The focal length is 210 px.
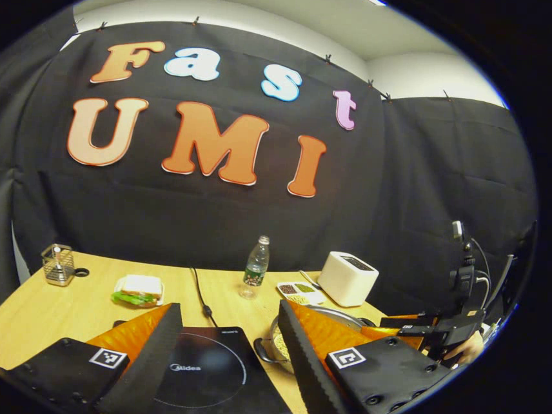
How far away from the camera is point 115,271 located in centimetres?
46.0

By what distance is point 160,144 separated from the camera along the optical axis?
0.63 m

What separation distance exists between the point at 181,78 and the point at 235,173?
0.52 metres

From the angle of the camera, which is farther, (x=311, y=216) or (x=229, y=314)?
(x=311, y=216)

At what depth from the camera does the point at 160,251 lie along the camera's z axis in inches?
27.09

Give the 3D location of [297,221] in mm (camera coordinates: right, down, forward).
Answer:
(99, 73, 930)

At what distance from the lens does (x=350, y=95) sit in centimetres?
99.0

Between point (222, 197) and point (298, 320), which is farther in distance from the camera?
point (222, 197)

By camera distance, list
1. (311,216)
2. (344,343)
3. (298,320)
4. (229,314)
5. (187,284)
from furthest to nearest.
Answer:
(311,216) > (187,284) > (229,314) > (298,320) > (344,343)

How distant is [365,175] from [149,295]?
45.96 inches

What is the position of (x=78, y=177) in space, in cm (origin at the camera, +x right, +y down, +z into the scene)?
(-72.9, -15.0, 50.2)

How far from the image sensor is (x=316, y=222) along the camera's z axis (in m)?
0.98

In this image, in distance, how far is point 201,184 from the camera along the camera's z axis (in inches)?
28.43

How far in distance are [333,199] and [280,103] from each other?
1.865 feet

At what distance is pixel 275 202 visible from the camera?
0.86 meters

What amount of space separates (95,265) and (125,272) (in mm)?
115

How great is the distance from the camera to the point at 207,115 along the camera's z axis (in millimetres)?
689

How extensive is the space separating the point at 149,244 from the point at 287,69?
1118 millimetres

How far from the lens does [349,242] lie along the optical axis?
109.5cm

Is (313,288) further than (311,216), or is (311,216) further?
(311,216)

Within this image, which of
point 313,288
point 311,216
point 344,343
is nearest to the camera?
point 344,343

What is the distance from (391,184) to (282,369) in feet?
4.01

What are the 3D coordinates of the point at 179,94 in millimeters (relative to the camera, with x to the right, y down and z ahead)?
(-342, -515, 632)
